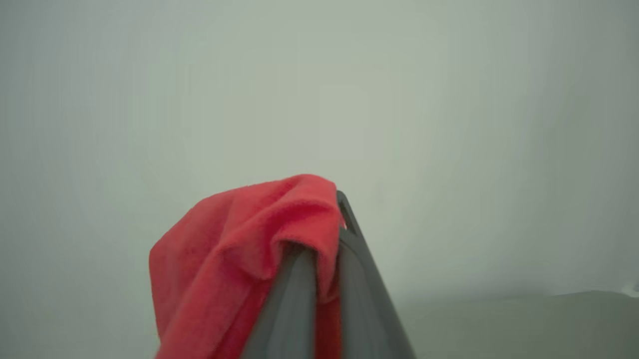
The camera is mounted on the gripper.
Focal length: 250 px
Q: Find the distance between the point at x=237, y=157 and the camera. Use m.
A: Roughly 0.471 m.
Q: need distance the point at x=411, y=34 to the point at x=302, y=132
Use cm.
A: Roughly 26.5 cm.
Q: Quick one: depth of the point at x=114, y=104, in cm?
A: Roughly 40.1 cm.
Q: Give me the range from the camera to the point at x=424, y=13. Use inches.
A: Roughly 16.8 in.
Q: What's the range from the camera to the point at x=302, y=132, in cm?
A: Roughly 47.4 cm.
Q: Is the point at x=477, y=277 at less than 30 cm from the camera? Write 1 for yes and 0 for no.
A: 0
